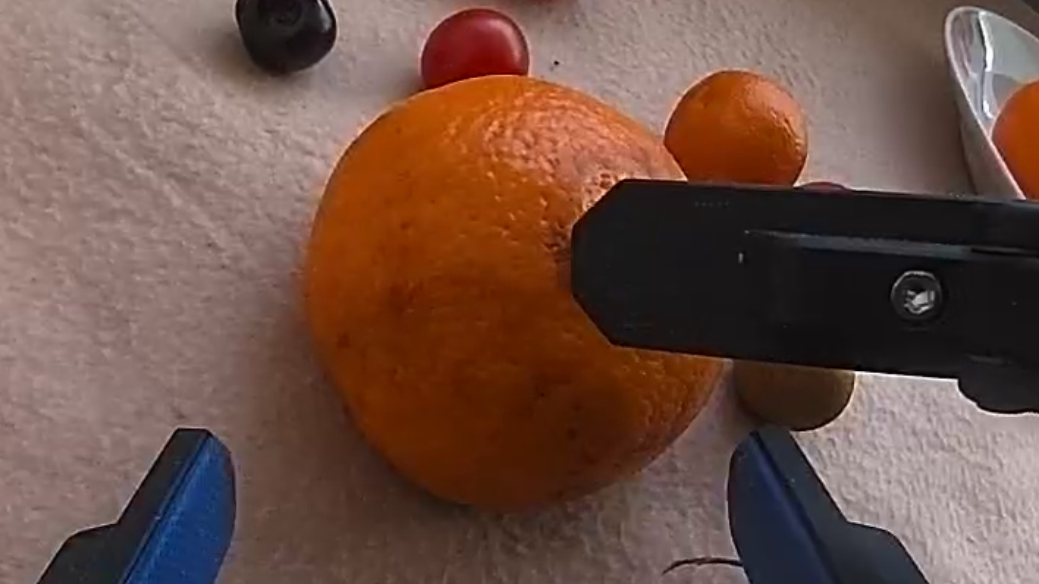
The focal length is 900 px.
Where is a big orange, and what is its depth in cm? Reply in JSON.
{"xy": [455, 342], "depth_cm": 12.5}
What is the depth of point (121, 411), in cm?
13.2
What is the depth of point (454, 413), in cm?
12.7
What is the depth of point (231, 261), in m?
0.158
